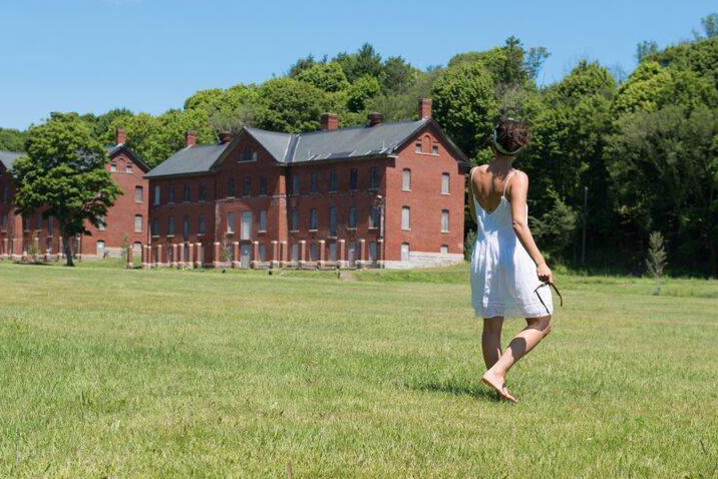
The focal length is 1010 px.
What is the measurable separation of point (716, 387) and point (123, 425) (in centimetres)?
629

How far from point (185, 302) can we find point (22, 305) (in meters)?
4.29

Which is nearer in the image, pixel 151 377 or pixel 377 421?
pixel 377 421

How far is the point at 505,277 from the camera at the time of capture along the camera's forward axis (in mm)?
8795

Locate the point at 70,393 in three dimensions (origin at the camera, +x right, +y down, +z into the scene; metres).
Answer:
(-2.30, 1.23, 8.05)

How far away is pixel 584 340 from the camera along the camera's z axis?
652 inches

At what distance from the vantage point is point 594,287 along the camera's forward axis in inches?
2040

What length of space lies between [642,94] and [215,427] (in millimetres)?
77245

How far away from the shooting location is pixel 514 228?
8.73 meters

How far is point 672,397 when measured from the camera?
9297mm

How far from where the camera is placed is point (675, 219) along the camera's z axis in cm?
7648

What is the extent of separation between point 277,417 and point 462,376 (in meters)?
3.58

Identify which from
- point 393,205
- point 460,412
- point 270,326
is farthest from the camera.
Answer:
point 393,205

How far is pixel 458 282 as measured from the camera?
194 feet

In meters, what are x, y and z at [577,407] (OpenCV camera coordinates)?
(1.82, 1.40, 8.38)

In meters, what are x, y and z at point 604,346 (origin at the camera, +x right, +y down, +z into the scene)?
(3.74, 1.63, 15.36)

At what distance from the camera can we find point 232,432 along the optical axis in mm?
6536

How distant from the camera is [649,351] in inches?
579

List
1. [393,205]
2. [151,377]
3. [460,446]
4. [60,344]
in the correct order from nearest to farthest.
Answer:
1. [460,446]
2. [151,377]
3. [60,344]
4. [393,205]

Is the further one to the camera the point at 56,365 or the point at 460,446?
the point at 56,365

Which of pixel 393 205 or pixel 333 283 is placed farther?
pixel 393 205

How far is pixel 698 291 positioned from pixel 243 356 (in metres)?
40.6

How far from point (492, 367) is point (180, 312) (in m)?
12.4
